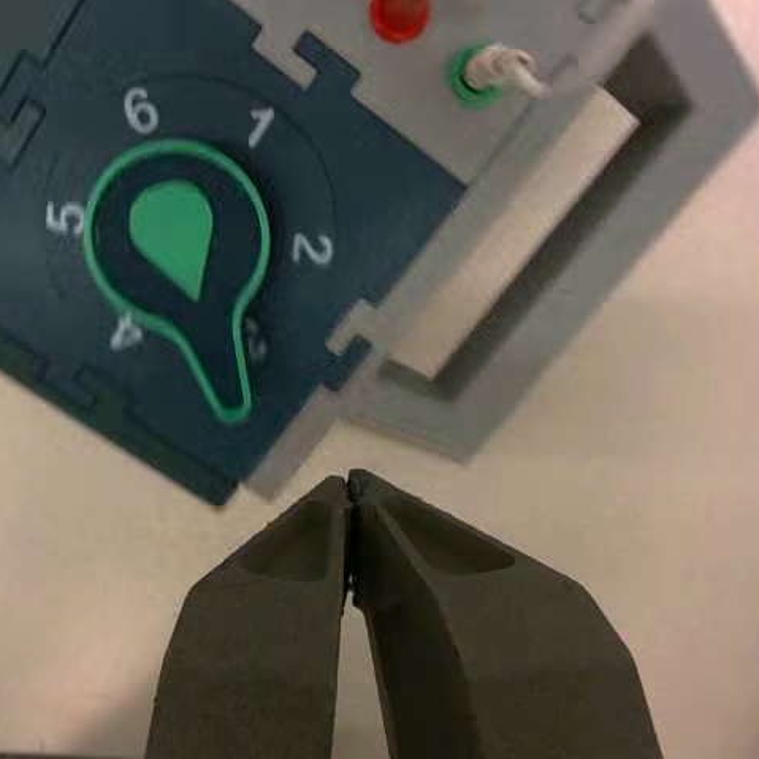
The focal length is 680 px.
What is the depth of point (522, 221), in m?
0.252
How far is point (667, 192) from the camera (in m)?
0.166
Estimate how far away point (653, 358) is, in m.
0.268
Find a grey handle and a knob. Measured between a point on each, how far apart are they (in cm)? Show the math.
Grey handle: pixel (577, 236), depth ≈ 17.4 cm
Knob: pixel (171, 236), depth ≈ 14.7 cm
Difference in the image plane ≈ 10.0 cm
Depth difference = 17.4 − 14.7 = 2.7 cm
Total distance = √(difference in the image plane² + depth difference²) = √(10.0² + 2.7²) = 10.4 cm
